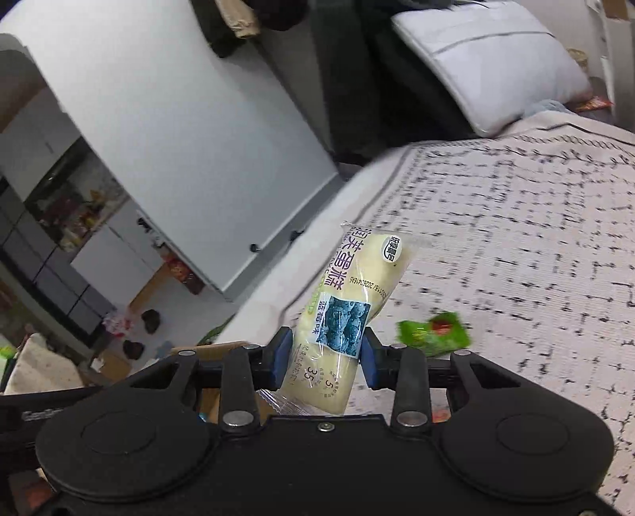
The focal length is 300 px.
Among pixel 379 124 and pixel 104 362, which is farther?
pixel 104 362

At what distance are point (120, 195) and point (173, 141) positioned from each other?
1328 mm

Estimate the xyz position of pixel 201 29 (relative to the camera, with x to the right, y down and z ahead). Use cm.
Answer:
(-58.3, -108.6, 98.2)

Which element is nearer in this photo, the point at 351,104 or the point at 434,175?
the point at 434,175

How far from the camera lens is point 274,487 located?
38 mm

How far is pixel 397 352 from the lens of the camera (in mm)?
95

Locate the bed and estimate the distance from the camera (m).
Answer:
(516, 238), 0.270 m

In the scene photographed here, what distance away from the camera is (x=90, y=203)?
2108 millimetres

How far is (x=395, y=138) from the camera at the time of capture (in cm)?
52.4

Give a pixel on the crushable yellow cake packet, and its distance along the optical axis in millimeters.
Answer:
[349, 318], 131 millimeters

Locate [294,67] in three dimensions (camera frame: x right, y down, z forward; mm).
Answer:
(-152, -930, 1201)

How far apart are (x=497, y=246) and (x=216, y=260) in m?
1.30

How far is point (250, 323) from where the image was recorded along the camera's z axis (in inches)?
17.27

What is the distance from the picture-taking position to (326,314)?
0.443 ft

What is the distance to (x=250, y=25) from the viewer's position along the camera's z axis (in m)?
0.89

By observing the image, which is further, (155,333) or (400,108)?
(155,333)

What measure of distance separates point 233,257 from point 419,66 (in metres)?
1.22

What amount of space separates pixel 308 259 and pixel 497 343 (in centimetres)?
30.7

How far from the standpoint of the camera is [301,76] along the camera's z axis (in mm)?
1229
